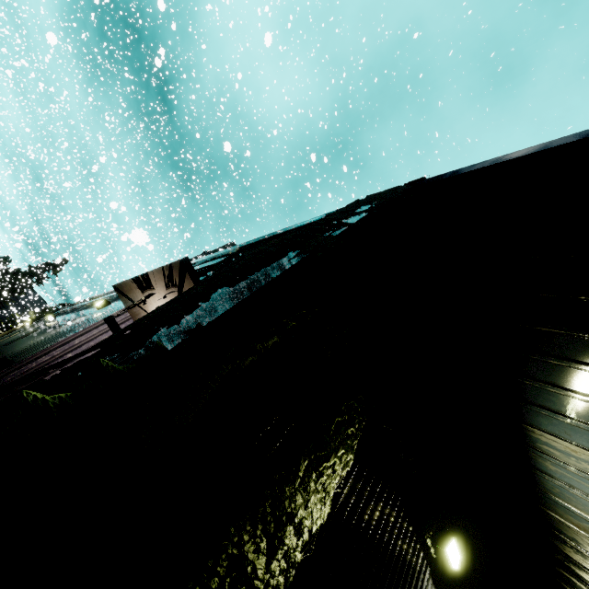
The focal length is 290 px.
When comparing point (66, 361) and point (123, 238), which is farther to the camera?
point (123, 238)

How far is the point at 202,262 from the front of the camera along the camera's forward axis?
8.46m

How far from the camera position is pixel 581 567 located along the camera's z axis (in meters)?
5.01

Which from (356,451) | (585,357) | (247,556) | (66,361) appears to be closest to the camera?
(66,361)

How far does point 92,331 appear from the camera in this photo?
5.61 metres

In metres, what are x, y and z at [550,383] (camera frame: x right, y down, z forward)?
(3.38, 1.17, 3.88)

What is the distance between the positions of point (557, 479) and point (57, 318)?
16770 mm

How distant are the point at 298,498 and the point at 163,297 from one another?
3.30 meters

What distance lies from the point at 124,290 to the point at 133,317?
719mm

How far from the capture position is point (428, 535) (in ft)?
12.7

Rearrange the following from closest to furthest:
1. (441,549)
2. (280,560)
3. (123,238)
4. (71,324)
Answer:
(280,560), (441,549), (71,324), (123,238)

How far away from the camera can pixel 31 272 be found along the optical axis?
2101 inches

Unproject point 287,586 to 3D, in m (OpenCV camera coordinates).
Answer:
(-0.05, 1.99, 2.00)

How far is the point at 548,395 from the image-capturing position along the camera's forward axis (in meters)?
4.00

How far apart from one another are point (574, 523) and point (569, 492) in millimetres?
698

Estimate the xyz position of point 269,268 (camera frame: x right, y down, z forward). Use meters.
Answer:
(-0.21, -0.22, 2.46)

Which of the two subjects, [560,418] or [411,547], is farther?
[560,418]

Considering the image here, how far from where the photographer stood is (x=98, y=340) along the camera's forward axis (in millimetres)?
5656

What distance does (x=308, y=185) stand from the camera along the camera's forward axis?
9695 millimetres

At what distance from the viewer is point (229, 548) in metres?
1.64

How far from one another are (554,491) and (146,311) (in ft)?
24.6

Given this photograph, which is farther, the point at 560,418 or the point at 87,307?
the point at 87,307

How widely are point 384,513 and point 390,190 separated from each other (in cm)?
378
